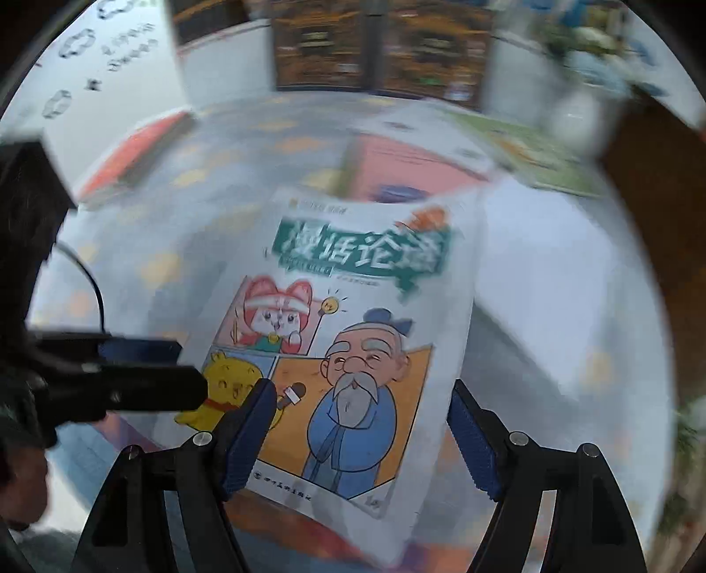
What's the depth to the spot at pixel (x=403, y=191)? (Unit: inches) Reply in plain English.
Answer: Relative to the camera, the spot at pixel (x=403, y=191) sits at a depth of 8.8 in.
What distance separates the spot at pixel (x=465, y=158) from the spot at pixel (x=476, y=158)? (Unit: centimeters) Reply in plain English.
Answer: The spot at pixel (x=476, y=158) lies at a distance from the spot at pixel (x=465, y=158) of about 1.4 cm.
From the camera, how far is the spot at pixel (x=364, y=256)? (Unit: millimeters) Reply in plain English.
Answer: Looking through the camera, the spot at pixel (x=364, y=256) is about 191 mm away.
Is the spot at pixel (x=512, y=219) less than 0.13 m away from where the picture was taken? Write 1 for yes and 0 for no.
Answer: 0
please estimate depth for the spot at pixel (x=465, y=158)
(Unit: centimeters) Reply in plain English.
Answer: From where the picture was taken, the spot at pixel (x=465, y=158) is about 24.8 cm away.
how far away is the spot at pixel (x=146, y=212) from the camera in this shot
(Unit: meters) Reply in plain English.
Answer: The spot at pixel (x=146, y=212) sits 0.251 m from the camera.
